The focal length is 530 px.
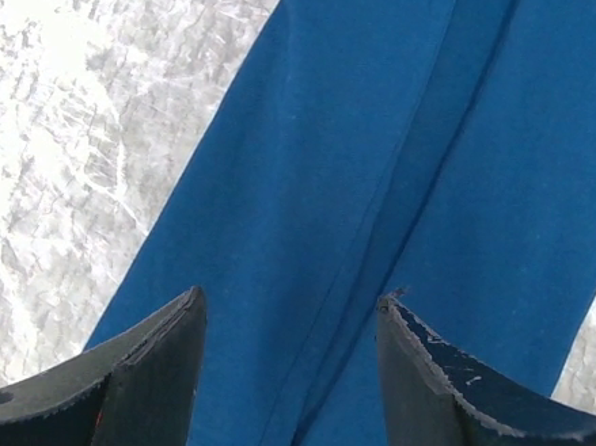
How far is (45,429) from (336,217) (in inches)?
8.32

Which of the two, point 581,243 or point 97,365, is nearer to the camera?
point 97,365

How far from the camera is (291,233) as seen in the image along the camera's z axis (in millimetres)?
267

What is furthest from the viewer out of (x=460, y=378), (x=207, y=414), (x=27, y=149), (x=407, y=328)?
(x=27, y=149)

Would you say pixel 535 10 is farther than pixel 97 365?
Yes

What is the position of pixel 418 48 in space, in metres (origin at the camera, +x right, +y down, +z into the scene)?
(0.063, -0.090, 0.277)

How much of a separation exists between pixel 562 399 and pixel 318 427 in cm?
12.4

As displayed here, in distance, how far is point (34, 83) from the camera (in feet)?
0.94

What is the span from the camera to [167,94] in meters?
0.28

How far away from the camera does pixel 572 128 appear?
269 millimetres

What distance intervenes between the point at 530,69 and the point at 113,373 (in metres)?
0.26

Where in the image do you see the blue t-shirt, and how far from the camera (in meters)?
(462, 119), 0.273 meters

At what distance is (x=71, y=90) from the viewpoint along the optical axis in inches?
11.21

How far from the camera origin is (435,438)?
0.261 feet

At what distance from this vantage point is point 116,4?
0.29 metres

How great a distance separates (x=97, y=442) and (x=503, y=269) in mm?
227

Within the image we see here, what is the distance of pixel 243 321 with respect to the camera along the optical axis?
26.2 cm

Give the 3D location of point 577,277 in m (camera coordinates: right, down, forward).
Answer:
(0.140, 0.027, 0.260)
